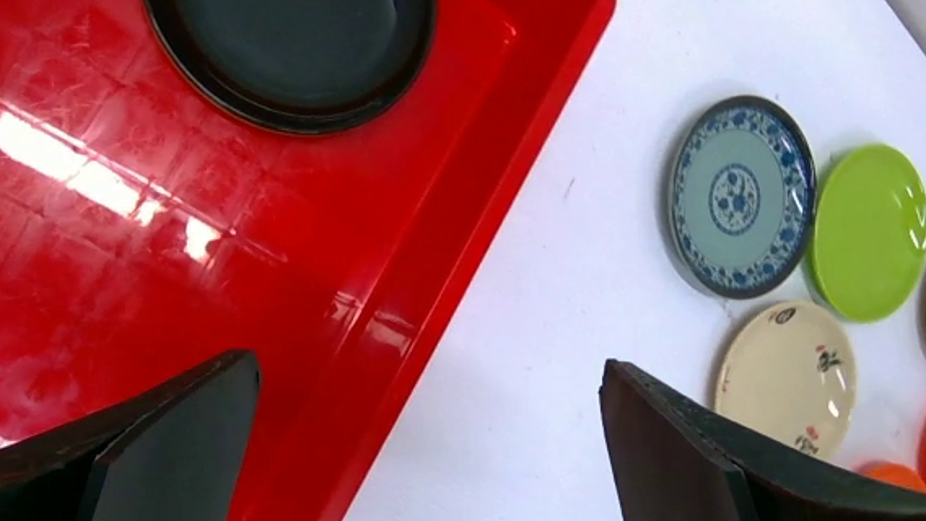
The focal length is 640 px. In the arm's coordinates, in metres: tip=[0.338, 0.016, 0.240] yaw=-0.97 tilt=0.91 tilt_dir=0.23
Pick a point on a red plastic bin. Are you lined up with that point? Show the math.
Red plastic bin: at (127, 233)
Spot straight below the gripper: (268, 305)
Gap right in the picture ~ -0.070 m
Gap up in the picture ~ 0.038 m
Picture right, in the arm's axes = (cos(yaw), sin(yaw)) = (cos(-0.97), sin(-0.97)) = (0.565, -0.825)
Picture up, in the arm's axes = (-sin(yaw), cos(yaw)) = (0.825, 0.565)
Move = gap right * picture right + gap up * picture up = -0.070 * (0.565, -0.825) + 0.038 * (0.825, 0.565) = (-0.008, 0.079) m
New position = tip + move = (0.338, 0.016) + (-0.008, 0.079) = (0.330, 0.095) m
Distance to move = sqrt((-0.008)**2 + 0.079**2) = 0.079 m
Lined up (within 0.02 m)? 0.079 >= 0.02, so no
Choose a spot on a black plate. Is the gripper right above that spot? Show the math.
Black plate: at (293, 7)
Spot straight below the gripper: (268, 305)
Gap right in the picture ~ 0.010 m
Gap up in the picture ~ 0.157 m
Picture right, in the arm's axes = (cos(yaw), sin(yaw)) = (cos(-0.97), sin(-0.97)) = (0.565, -0.825)
Picture up, in the arm's axes = (-sin(yaw), cos(yaw)) = (0.825, 0.565)
Move = gap right * picture right + gap up * picture up = 0.010 * (0.565, -0.825) + 0.157 * (0.825, 0.565) = (0.135, 0.080) m
New position = tip + move = (0.338, 0.016) + (0.135, 0.080) = (0.473, 0.096) m
Distance to move = sqrt(0.135**2 + 0.080**2) = 0.157 m
Lined up (within 0.02 m)? 0.157 >= 0.02, so no
